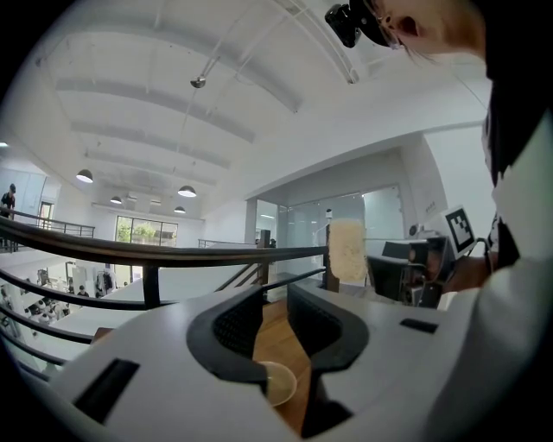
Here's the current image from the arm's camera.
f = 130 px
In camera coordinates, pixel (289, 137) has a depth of 7.7ft.
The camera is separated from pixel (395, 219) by 8.3ft.
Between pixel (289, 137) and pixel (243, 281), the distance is 9.6ft.
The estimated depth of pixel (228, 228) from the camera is 14.5ft.
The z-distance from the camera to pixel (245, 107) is 7.7ft.
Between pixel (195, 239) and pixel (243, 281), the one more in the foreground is pixel (243, 281).
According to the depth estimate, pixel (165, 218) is 18.2ft from the camera.
